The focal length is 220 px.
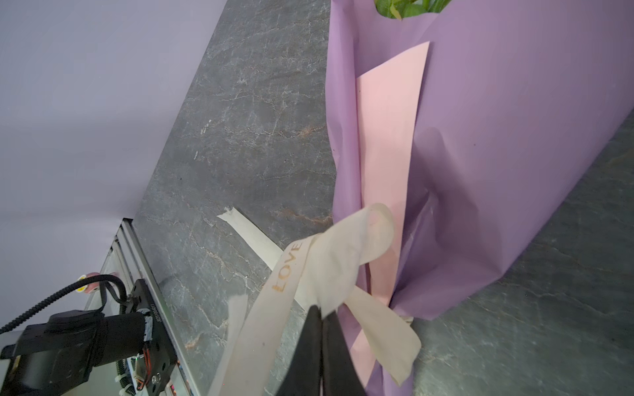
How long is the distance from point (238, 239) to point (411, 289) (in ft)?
0.805

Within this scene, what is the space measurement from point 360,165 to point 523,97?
0.096m

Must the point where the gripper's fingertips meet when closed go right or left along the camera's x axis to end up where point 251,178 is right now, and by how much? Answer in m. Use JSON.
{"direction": "left", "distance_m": 0.102}

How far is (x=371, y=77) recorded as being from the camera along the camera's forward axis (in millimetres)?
173

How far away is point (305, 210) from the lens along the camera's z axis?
0.262 metres

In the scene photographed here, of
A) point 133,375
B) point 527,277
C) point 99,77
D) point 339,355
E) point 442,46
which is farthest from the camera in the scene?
point 99,77

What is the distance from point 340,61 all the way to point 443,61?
0.282ft

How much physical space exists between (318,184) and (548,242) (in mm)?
195

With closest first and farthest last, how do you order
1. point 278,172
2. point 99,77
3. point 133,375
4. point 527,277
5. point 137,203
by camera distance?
point 527,277, point 278,172, point 133,375, point 99,77, point 137,203

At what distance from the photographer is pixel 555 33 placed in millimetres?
100

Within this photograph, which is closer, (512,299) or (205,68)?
(512,299)

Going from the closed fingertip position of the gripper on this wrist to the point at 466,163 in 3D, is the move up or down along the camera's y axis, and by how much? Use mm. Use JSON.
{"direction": "up", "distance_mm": 64}

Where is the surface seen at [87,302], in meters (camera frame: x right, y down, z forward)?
(-0.596, 0.267, 0.568)

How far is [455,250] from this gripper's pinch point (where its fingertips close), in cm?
9.1

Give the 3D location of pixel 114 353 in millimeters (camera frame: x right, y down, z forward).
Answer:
(-295, 218, 318)

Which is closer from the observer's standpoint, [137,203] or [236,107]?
[236,107]

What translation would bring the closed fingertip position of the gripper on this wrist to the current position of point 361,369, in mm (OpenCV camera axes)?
(27, 56, 48)

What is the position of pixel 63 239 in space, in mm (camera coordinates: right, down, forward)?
(-590, 105, 509)

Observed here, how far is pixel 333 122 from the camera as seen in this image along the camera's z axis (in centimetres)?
19.6

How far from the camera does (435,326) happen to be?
0.558 feet

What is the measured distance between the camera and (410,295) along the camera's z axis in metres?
0.139

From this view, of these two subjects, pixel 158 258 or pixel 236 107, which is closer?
pixel 236 107

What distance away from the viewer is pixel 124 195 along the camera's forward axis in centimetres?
54.7

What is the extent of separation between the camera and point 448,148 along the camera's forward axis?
12.0 cm

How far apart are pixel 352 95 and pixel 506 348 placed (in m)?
0.199

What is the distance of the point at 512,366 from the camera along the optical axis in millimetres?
144

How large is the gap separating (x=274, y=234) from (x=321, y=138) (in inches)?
4.96
